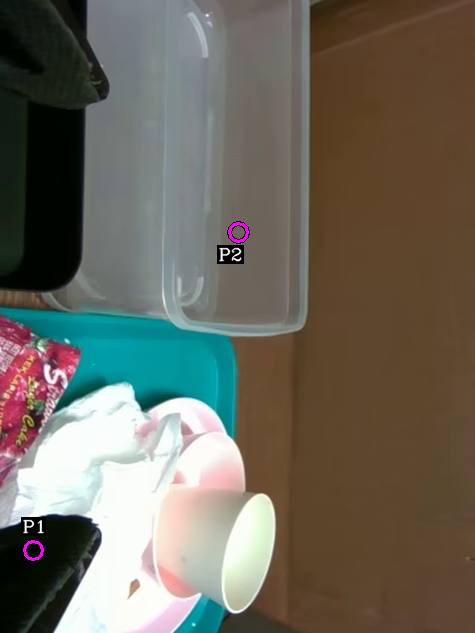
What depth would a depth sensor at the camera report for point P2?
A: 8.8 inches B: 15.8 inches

B

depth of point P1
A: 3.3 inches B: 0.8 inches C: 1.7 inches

A

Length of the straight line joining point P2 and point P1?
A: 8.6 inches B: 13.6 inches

B

